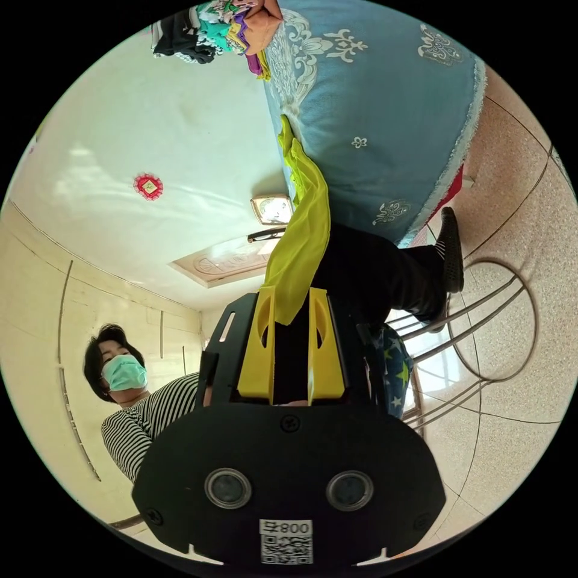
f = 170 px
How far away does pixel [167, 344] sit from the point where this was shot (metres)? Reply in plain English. 3.18 m, roughly.
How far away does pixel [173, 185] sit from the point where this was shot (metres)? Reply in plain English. 1.19 m, roughly.
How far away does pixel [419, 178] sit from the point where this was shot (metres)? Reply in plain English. 0.27 m, roughly.
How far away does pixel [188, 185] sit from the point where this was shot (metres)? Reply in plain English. 1.25 m, roughly.
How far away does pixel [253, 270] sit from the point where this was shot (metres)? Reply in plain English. 3.32 m, roughly.
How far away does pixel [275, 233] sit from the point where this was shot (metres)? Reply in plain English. 2.20 m, roughly.
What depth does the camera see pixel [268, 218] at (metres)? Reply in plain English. Looks like 1.83 m.
